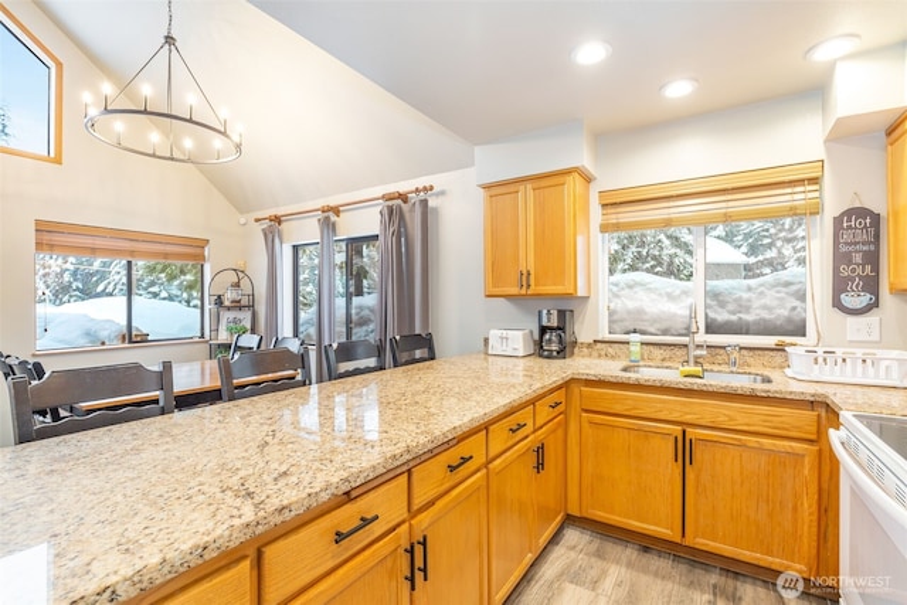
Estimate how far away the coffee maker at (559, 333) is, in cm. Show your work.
Edge pixels: (557, 308), (557, 358)
Physical size ≈ 33.2 cm
Apparent size = 358 - 308 = 50 px
Focal length ≈ 410 px
Distance = focal length × physical size / apparent size = 410 × 33.2 / 50 = 272.2 cm
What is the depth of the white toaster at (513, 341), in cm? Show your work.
Edge pixels: (487, 342), (534, 343)
Physical size ≈ 33.1 cm
Apparent size = √((534 - 487)² + (343 - 342)²) = 47 px
Distance = focal length × physical size / apparent size = 410 × 33.1 / 47 = 288.7 cm
